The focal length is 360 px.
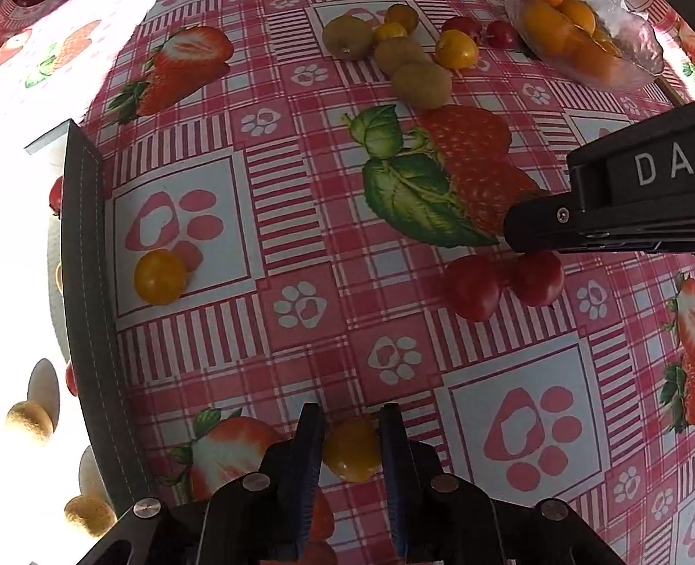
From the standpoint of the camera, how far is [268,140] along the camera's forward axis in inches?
6.10

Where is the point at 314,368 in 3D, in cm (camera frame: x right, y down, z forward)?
(-1.2, 3.1, 12.8)

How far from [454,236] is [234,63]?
0.512 feet

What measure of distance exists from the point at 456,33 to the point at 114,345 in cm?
22.4

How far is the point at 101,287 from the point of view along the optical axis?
12.7cm

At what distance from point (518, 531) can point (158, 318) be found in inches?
5.62

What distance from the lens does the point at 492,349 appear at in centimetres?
13.0

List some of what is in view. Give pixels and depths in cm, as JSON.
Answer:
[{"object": "grey-edged tray", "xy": [85, 274], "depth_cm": 11.5}, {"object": "pink checked worktop", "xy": [291, 205], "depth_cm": 14.5}]

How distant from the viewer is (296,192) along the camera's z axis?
147 mm

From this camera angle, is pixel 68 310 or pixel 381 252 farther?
pixel 381 252

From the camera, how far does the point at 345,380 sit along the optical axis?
12.7cm

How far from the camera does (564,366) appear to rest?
129 millimetres

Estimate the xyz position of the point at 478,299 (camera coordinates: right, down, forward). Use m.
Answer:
(0.045, 0.005, 0.118)

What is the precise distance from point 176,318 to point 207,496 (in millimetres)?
72

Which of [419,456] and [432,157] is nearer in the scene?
[419,456]

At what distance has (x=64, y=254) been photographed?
103mm

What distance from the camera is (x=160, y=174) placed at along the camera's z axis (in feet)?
0.491

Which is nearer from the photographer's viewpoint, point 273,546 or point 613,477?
point 273,546
